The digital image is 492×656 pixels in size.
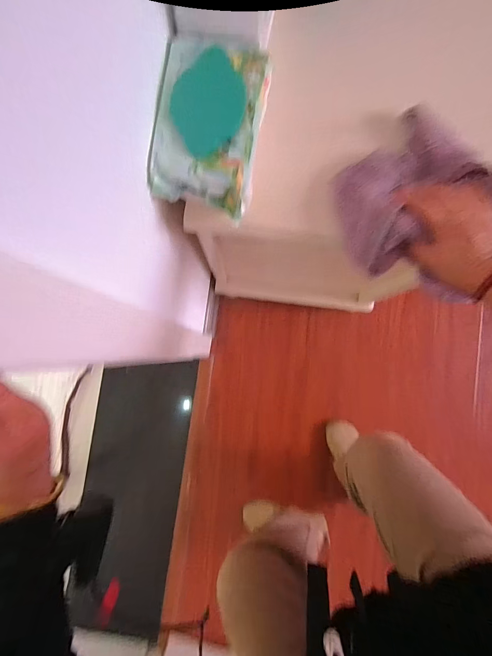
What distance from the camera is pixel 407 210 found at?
0.36m

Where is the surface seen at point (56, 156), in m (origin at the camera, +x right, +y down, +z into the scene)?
(-0.212, -0.192, 0.354)

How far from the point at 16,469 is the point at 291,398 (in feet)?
2.44

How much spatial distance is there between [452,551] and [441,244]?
0.38 meters

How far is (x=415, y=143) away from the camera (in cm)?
39.1

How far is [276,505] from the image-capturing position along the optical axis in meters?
0.87

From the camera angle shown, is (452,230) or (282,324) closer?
(452,230)

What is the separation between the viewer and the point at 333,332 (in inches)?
35.19

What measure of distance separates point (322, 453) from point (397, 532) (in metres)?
0.46

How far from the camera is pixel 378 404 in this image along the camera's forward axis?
0.91 metres

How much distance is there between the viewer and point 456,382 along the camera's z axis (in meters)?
0.92

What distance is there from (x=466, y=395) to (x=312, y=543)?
603 millimetres

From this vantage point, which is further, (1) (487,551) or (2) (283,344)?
(2) (283,344)

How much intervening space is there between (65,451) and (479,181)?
1.06 meters

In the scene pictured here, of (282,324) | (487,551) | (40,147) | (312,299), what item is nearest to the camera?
(40,147)

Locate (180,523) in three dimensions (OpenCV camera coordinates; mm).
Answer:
(-183, 550, 887)

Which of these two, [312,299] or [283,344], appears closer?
[312,299]

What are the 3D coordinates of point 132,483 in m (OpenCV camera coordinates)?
(-0.336, 0.459, 0.933)

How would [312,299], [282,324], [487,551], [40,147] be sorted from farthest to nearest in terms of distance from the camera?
[282,324]
[312,299]
[487,551]
[40,147]

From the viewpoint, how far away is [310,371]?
35.61 inches

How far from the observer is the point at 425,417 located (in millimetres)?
929

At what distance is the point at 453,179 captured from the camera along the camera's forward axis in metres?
0.38

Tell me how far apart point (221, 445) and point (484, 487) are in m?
0.80
